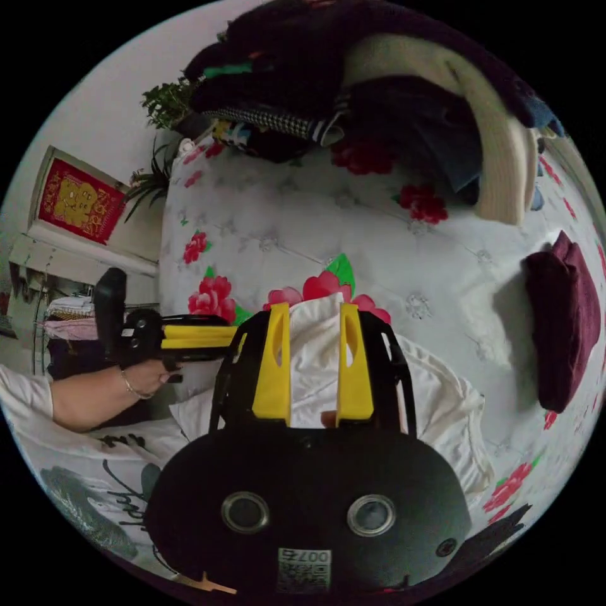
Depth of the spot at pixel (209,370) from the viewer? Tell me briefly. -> 29.6 cm from the camera.
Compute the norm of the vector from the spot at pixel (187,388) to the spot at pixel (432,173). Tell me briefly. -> 64.6 cm or so.
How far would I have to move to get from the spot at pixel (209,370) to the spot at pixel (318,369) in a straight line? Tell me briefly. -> 21.1 cm or so.
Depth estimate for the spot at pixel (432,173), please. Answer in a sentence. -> I'd estimate 21.7 cm.
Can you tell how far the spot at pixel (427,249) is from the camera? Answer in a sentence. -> Its depth is about 21.2 cm.
